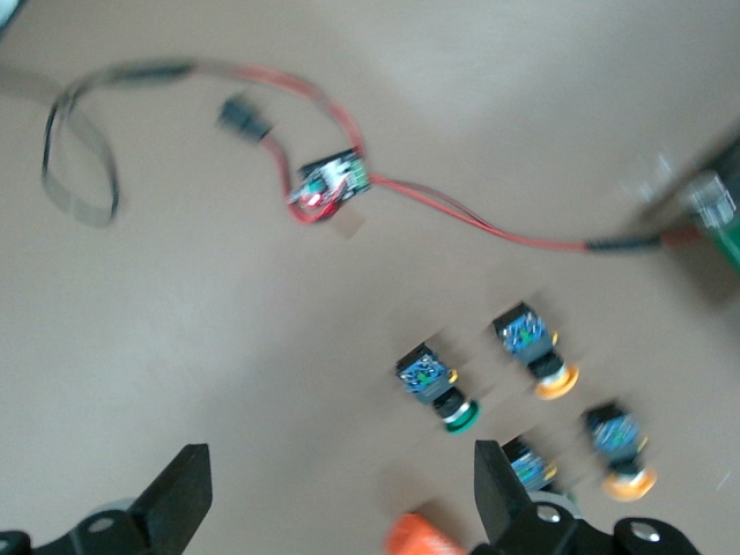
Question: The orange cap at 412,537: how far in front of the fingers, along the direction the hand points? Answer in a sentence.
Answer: Depth-wise, along the approach, the orange cap at 412,537 lies in front of the fingers by 239 mm.

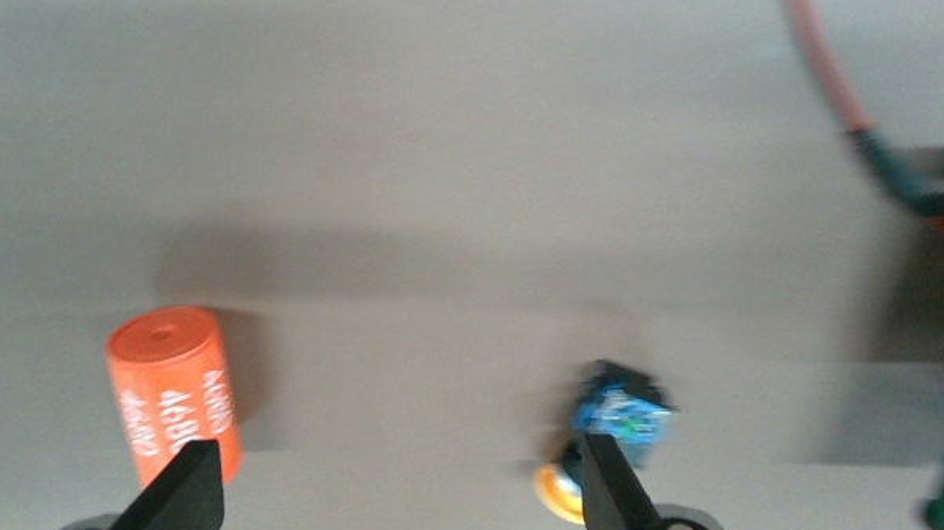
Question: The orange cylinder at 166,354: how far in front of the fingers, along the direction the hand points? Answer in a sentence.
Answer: Depth-wise, along the approach, the orange cylinder at 166,354 lies in front of the fingers by 96 mm.

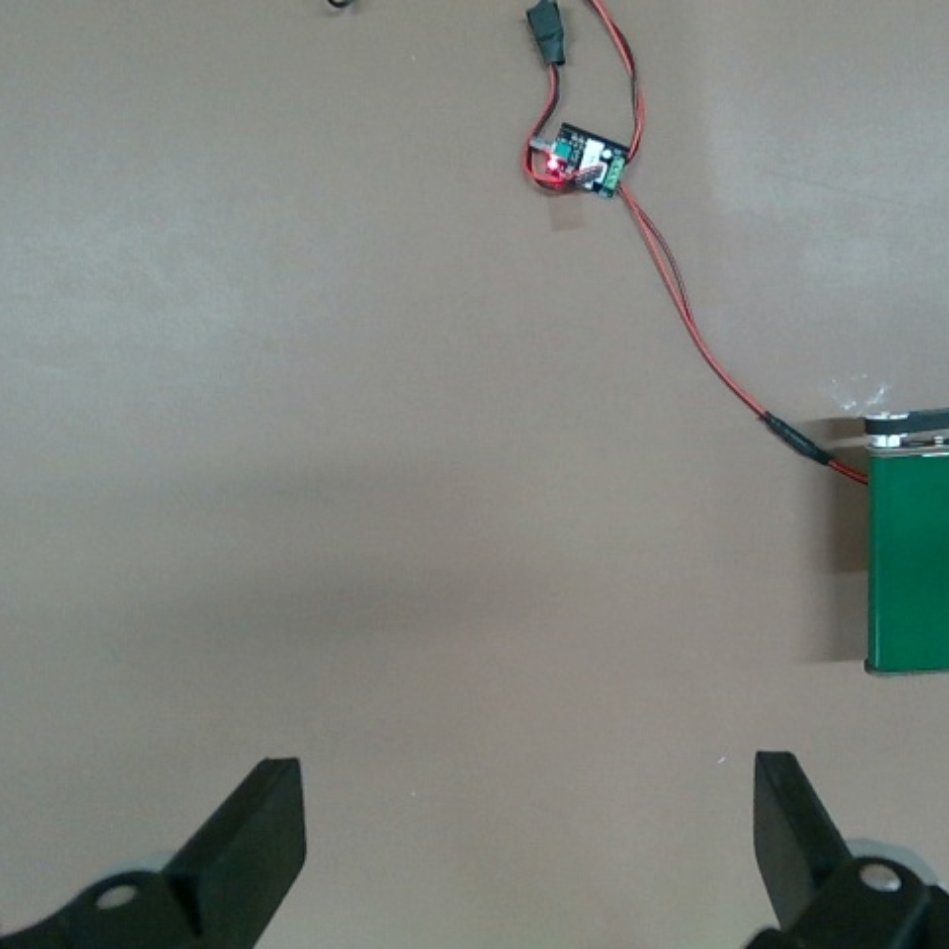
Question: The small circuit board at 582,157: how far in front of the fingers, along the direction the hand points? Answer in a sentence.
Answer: Depth-wise, along the approach, the small circuit board at 582,157 lies in front of the fingers by 374 mm.

